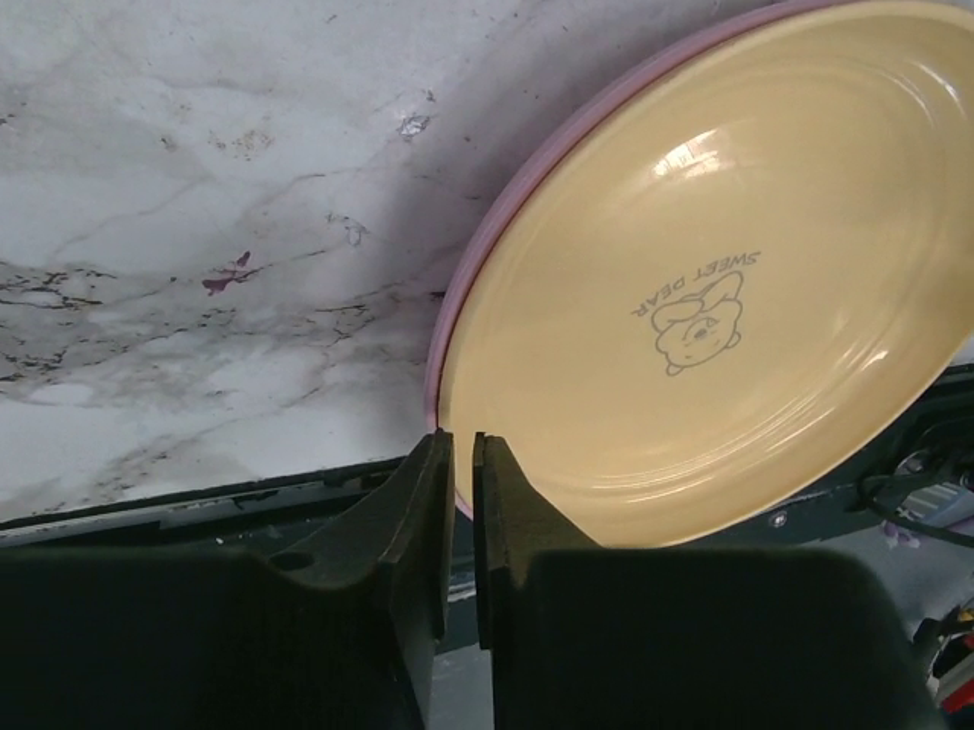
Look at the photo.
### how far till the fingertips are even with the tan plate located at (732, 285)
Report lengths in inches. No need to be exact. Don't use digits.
Three inches

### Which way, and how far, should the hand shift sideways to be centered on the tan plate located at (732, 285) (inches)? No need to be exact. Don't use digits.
Three inches right

